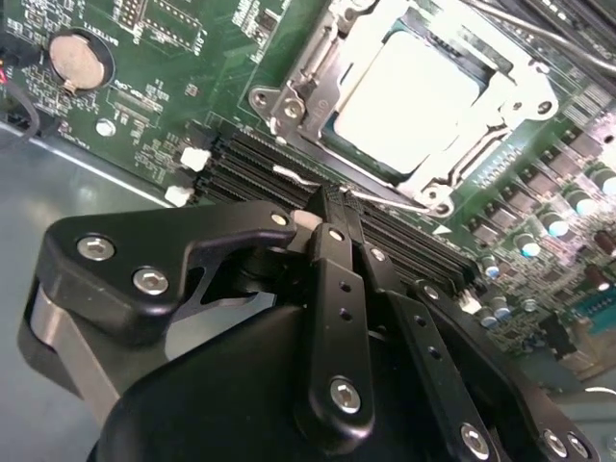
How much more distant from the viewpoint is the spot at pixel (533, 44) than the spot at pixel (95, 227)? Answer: about 5.7 cm
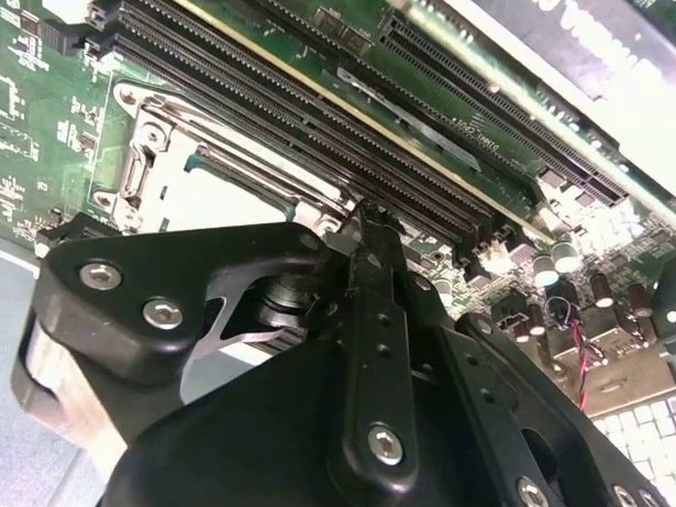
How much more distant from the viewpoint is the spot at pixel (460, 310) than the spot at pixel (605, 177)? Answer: about 7.0 cm
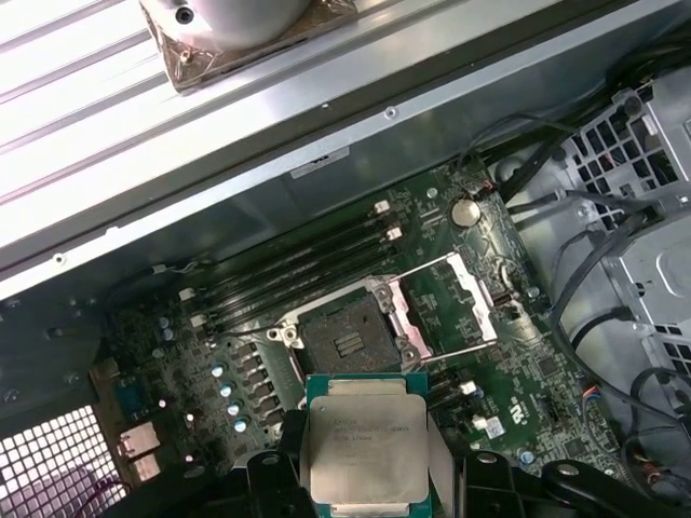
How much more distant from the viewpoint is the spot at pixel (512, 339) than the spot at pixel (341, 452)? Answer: about 14.9 cm
